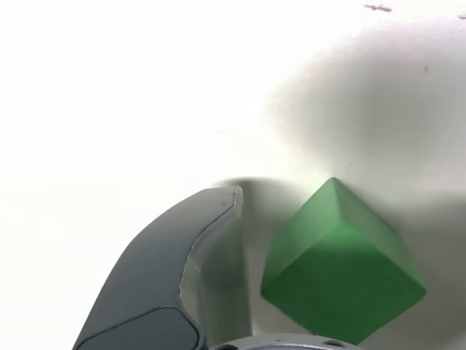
[request] how wide the green cube at [343, 265] is?
[a] 2.9 cm
[b] 1.7 cm
[c] 9.1 cm
[d] 5.2 cm
[reply] [d]
